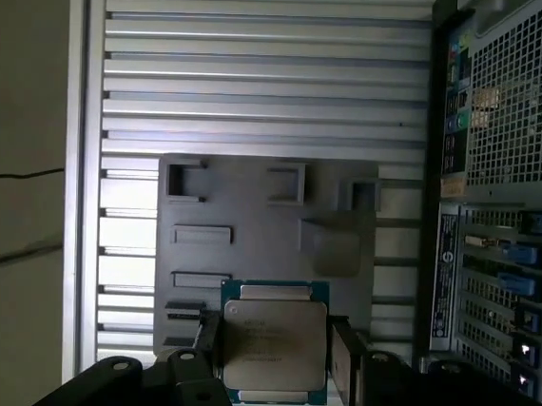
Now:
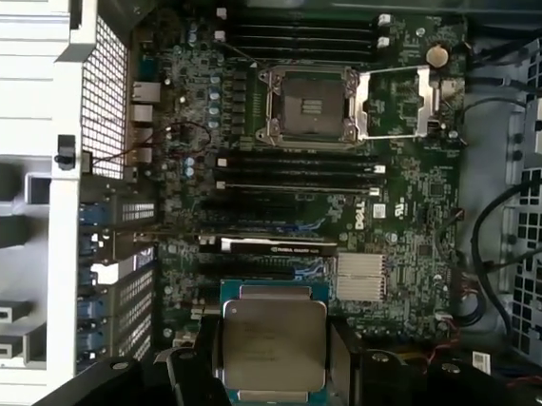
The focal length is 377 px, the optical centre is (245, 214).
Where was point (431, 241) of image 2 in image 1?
out of view
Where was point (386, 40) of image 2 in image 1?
out of view
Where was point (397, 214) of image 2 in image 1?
out of view
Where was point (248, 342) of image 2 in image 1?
moved
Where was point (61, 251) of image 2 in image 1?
out of view
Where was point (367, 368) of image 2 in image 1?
on the gripper
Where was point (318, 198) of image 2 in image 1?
out of view
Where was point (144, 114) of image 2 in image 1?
[481, 120]
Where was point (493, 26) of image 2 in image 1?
out of view
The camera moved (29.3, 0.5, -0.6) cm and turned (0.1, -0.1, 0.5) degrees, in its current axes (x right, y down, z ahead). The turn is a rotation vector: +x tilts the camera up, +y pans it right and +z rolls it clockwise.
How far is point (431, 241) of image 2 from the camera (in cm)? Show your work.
Match in image 1: out of view, so can't triangulate
Depth ≈ 36.1 cm
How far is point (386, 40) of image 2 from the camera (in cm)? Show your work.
Match in image 1: out of view, so can't triangulate
Depth ≈ 33.5 cm
